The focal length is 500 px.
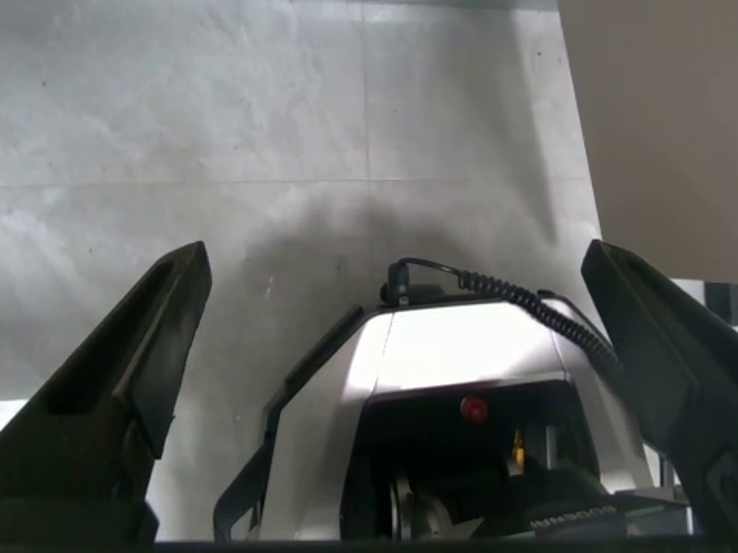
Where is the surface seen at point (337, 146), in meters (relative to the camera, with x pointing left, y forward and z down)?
(0.048, 0.748, -0.193)

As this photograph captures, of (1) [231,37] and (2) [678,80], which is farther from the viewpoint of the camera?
(1) [231,37]

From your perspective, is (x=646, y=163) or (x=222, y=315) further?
(x=222, y=315)

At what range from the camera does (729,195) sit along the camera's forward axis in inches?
20.90

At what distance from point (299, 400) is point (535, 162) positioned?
0.57m

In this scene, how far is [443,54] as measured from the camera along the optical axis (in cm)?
78.0

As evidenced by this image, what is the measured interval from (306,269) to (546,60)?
0.52 metres

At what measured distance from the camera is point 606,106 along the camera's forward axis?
65.9 cm

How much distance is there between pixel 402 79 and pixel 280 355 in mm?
457

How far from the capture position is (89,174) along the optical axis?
67.4cm

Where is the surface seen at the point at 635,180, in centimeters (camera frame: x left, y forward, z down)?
(-34.0, 64.5, -12.3)

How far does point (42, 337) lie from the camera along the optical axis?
672 mm

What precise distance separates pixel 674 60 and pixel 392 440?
513 millimetres

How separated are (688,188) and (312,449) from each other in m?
0.51

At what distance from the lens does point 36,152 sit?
2.155ft

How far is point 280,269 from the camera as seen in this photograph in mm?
742

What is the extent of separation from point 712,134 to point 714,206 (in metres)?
0.08

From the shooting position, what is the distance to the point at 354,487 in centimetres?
51.5

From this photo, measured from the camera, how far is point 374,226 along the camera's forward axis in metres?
0.77

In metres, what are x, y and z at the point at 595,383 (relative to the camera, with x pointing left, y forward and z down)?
(-0.261, 0.580, 0.123)
